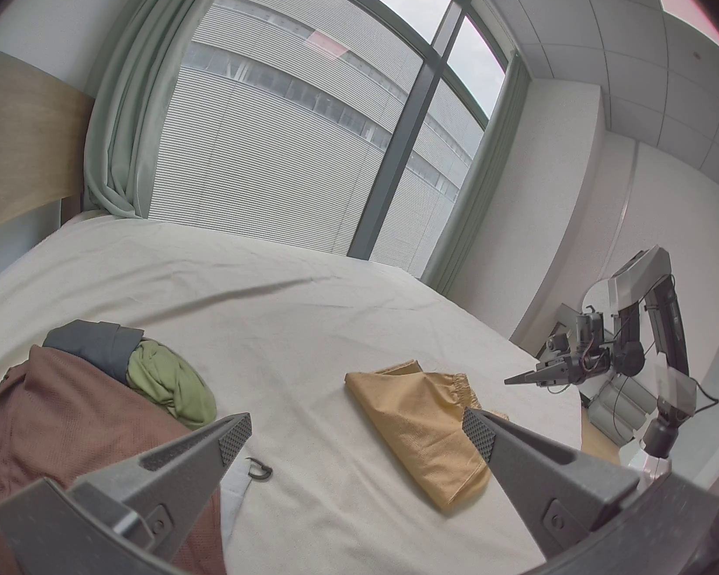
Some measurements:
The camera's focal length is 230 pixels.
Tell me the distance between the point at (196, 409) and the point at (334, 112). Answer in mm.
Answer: I'd say 1459 mm.
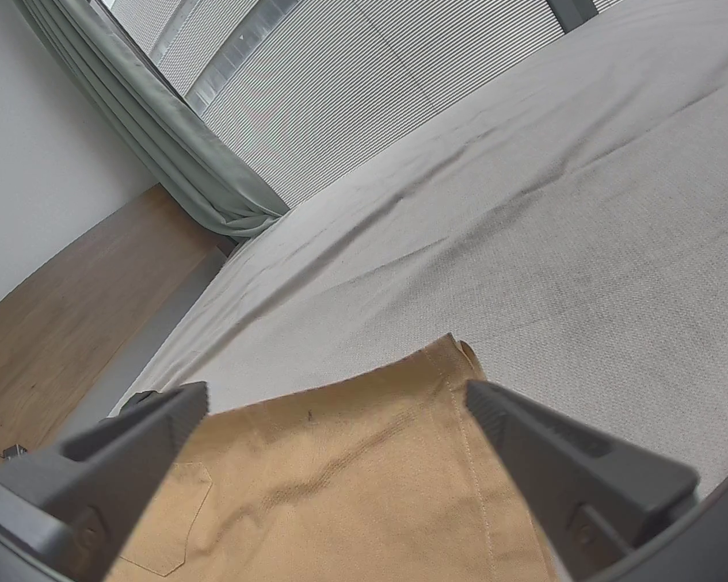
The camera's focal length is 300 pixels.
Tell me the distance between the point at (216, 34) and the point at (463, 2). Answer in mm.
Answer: I'd say 901 mm.
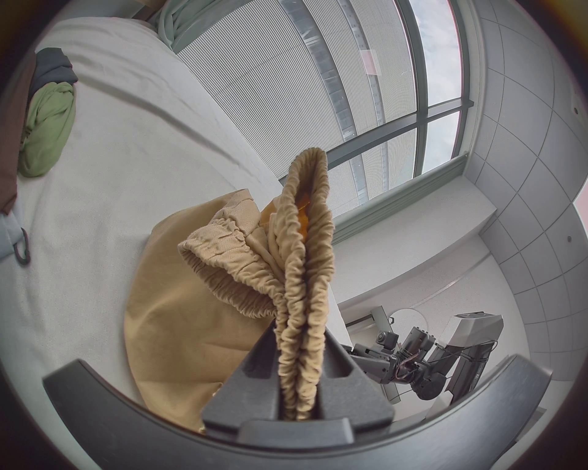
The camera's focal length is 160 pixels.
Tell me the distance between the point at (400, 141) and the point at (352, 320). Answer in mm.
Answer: I'd say 2340 mm.
